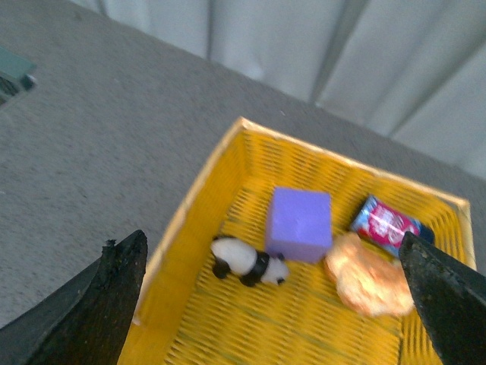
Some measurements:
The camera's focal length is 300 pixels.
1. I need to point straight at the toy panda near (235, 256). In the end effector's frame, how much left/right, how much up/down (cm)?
Left: 1.7 cm, then down: 13.5 cm.
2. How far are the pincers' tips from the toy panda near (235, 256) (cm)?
Roughly 19.5 cm.
